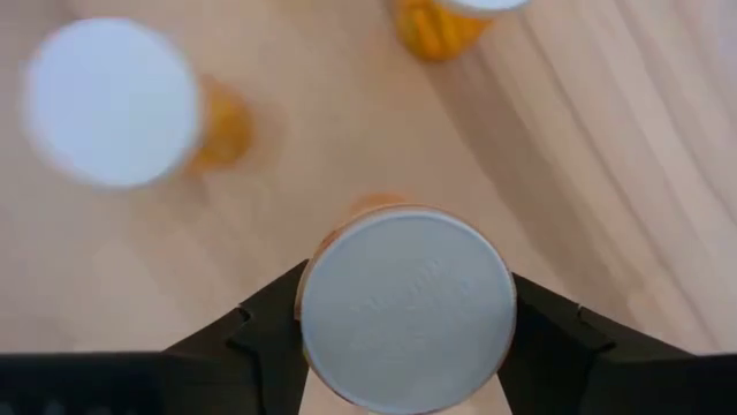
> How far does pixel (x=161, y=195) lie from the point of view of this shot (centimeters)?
18.2
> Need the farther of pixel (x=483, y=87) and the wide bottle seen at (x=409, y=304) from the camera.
pixel (x=483, y=87)
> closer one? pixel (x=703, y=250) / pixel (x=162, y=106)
pixel (x=162, y=106)
